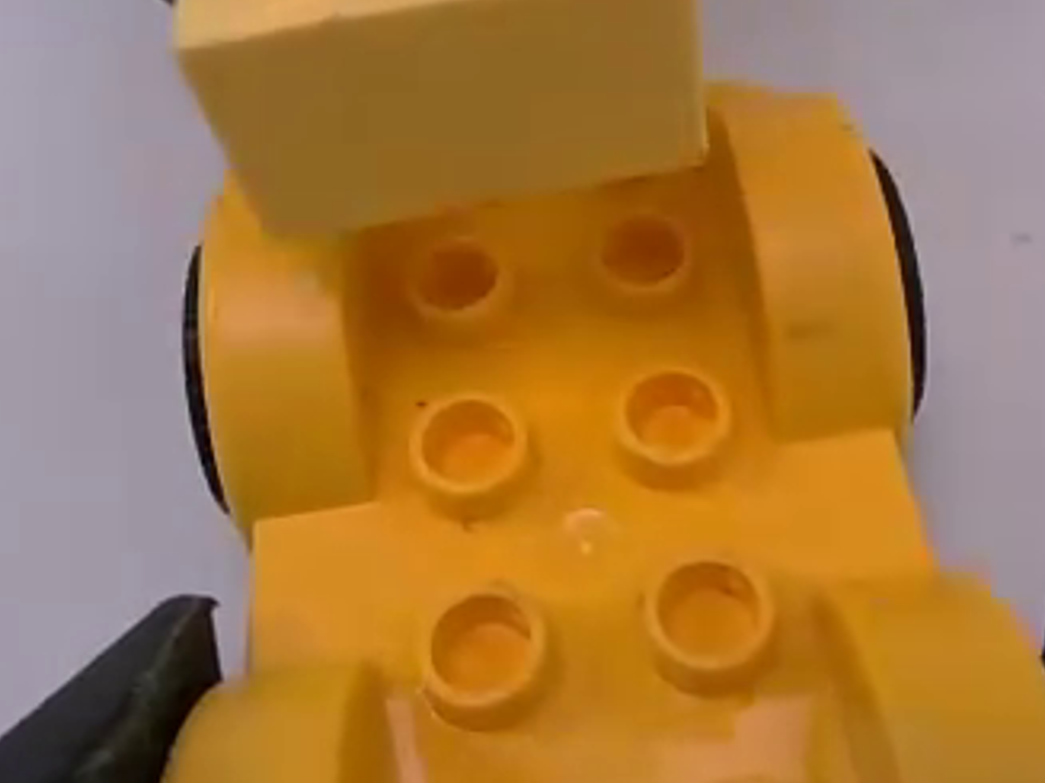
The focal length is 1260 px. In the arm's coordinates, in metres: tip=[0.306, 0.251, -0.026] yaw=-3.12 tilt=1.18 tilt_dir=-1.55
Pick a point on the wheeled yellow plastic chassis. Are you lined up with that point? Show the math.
Wheeled yellow plastic chassis: pixel (580, 496)
Spot straight below the gripper: (646, 669)
Error right in the picture ≈ -0.005 m
Error up in the picture ≈ 0.010 m
Picture right, in the arm's axes = (cos(yaw), sin(yaw)) = (cos(-3.12), sin(-3.12)) = (-1.000, -0.022)
Picture up, in the arm's axes = (-sin(yaw), cos(yaw)) = (0.022, -1.000)
Move = error right * picture right + error up * picture up = -0.005 * (-1.000, -0.022) + 0.010 * (0.022, -1.000) = (0.005, -0.010) m
Target = tip + move = (0.306, 0.251) + (0.005, -0.010) = (0.311, 0.241) m
Distance to move = sqrt(0.005^2 + (-0.010)^2) = 0.011 m
Lined up (within 0.02 m)? 0.011 < 0.02, so yes
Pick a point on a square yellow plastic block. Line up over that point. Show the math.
Square yellow plastic block: pixel (461, 81)
Spot straight below the gripper: (646, 669)
Error right in the picture ≈ -0.012 m
Error up in the picture ≈ 0.023 m
Picture right, in the arm's axes = (cos(yaw), sin(yaw)) = (cos(-3.12), sin(-3.12)) = (-1.000, -0.022)
Picture up, in the arm's axes = (-sin(yaw), cos(yaw)) = (0.022, -1.000)
Move = error right * picture right + error up * picture up = -0.012 * (-1.000, -0.022) + 0.023 * (0.022, -1.000) = (0.013, -0.023) m
Target = tip + move = (0.306, 0.251) + (0.013, -0.023) = (0.319, 0.228) m
Distance to move = sqrt(0.013^2 + (-0.023)^2) = 0.026 m
Lined up before moving (within 0.02 m)? 0.026 >= 0.02, so no
